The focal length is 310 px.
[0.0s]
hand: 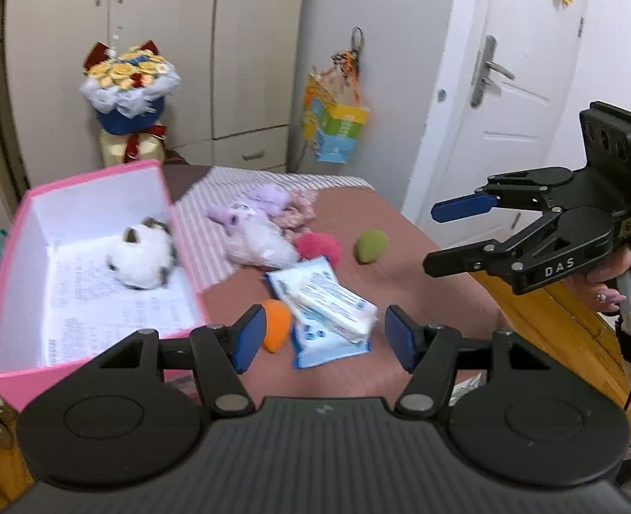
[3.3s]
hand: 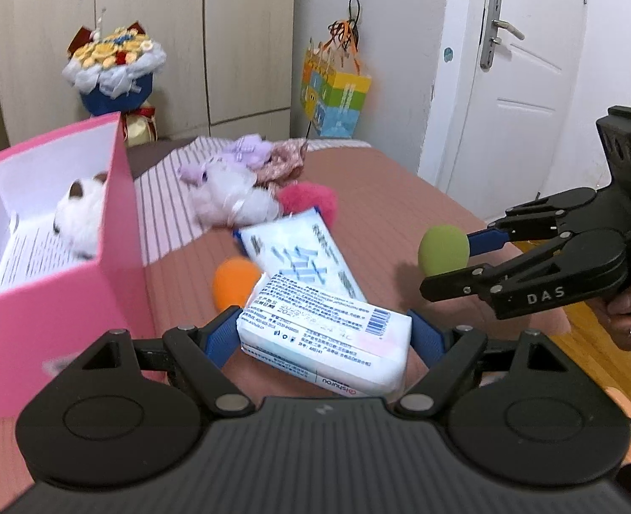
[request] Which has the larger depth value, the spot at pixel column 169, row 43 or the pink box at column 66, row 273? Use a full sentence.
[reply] Given the spot at pixel column 169, row 43 and the pink box at column 66, row 273, the farther one from the lens is the spot at pixel column 169, row 43.
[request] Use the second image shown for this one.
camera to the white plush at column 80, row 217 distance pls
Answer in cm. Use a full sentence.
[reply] The image puts the white plush at column 80, row 217 at a depth of 22.4 centimetres.
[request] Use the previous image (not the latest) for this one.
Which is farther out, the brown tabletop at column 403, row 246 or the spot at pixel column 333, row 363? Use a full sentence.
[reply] Out of the brown tabletop at column 403, row 246 and the spot at pixel column 333, row 363, the one further from the camera is the brown tabletop at column 403, row 246.
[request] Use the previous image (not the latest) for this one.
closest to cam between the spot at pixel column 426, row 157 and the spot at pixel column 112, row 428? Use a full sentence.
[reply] For the spot at pixel column 426, row 157 versus the spot at pixel column 112, row 428, closer to the camera is the spot at pixel column 112, row 428.
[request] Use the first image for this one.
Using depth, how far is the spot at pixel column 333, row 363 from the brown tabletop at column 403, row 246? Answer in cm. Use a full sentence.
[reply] In the real scene, the spot at pixel column 333, row 363 and the brown tabletop at column 403, row 246 are separated by 24.3 centimetres, point to point.
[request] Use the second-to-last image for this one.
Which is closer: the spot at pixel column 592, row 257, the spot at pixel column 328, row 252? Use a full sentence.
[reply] Comparing the spot at pixel column 592, row 257 with the spot at pixel column 328, row 252, the nearer to the camera is the spot at pixel column 592, row 257.
